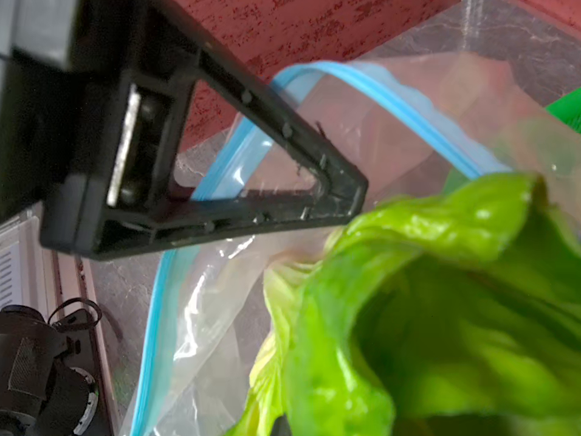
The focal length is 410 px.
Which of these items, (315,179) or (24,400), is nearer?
(315,179)

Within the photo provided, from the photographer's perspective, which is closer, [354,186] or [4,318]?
[354,186]

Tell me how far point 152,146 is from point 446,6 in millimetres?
762

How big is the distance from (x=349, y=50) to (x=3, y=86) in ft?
2.215

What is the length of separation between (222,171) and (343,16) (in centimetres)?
59.2

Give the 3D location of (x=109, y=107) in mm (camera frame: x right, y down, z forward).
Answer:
(-42, -24, 96)

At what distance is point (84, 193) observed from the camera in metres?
0.101

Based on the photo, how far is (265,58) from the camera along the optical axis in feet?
2.038

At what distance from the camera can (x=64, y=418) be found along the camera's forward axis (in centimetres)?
37.4

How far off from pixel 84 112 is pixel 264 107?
0.045 m

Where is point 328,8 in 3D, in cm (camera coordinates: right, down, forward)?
(5.8, -29.8, 61.5)

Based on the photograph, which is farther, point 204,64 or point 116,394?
point 116,394

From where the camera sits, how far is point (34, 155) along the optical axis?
86 millimetres

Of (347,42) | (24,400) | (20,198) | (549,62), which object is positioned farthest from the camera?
(347,42)

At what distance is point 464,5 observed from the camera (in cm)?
64.6

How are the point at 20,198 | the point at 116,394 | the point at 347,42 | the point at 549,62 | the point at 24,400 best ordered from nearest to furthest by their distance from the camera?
the point at 20,198 → the point at 24,400 → the point at 116,394 → the point at 549,62 → the point at 347,42

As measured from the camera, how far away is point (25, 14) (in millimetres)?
70

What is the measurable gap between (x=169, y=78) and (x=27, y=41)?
0.034 metres

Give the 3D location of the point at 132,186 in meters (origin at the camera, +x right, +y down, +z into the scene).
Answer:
(-0.041, -0.008, 0.107)

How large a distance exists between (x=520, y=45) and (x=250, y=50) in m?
0.388

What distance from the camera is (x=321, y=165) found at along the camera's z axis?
4.83 inches

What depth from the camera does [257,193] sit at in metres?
0.128

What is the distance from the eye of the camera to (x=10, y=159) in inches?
3.08
